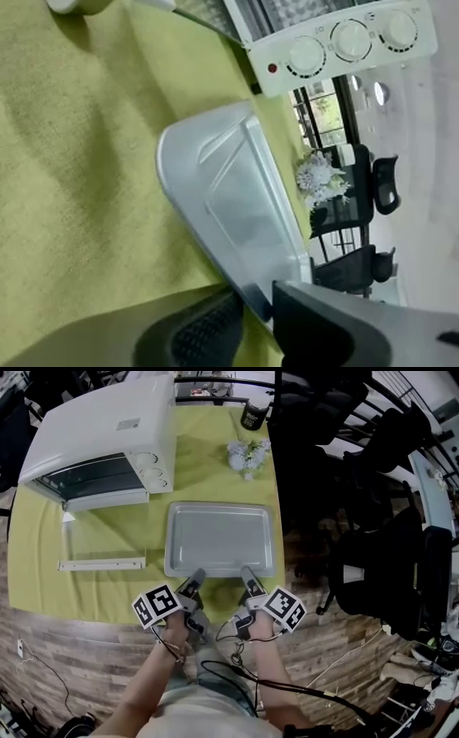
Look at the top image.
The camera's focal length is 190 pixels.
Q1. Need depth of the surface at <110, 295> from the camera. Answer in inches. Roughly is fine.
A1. 3 in

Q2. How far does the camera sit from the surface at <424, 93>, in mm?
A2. 2526 mm

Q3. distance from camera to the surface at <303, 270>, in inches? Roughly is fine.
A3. 12 in

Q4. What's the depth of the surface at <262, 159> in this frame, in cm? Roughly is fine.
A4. 21 cm

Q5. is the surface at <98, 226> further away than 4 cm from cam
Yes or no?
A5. yes

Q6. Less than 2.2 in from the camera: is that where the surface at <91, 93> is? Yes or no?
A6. no

